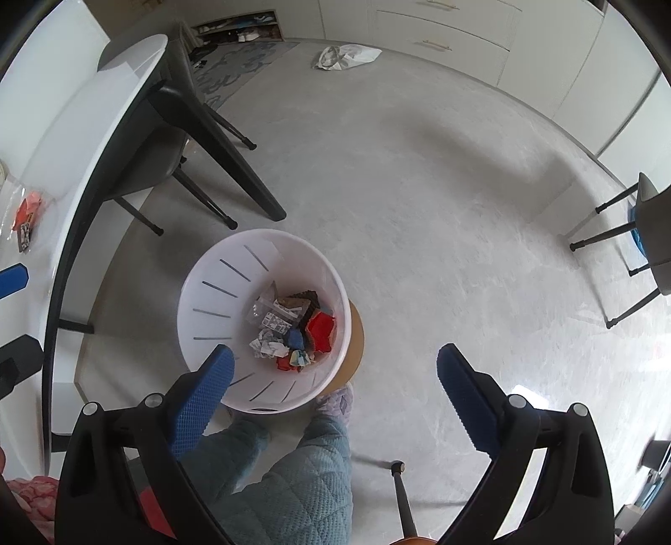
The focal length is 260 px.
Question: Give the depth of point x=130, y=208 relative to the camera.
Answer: 80.5cm

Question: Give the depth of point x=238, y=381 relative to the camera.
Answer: 36.4cm

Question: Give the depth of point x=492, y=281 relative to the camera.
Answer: 79.0cm

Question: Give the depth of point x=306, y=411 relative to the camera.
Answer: 76.0cm

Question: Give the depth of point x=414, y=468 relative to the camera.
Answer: 66.8cm

